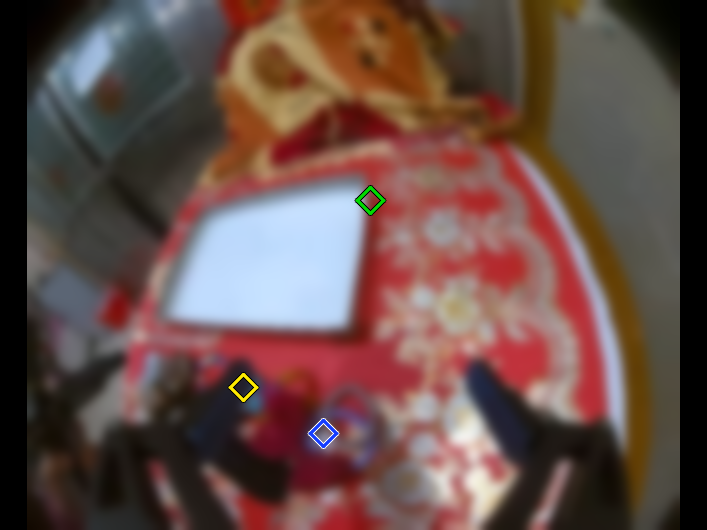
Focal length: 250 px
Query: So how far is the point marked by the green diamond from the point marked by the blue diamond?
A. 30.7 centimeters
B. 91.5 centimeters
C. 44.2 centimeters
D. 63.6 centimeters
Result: A. 30.7 centimeters
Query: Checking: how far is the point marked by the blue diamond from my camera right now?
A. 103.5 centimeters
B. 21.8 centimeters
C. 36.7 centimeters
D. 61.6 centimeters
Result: B. 21.8 centimeters
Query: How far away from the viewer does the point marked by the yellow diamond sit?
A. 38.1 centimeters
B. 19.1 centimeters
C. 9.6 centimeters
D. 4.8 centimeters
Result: C. 9.6 centimeters
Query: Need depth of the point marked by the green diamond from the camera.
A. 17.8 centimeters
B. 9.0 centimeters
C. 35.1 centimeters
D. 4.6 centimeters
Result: C. 35.1 centimeters
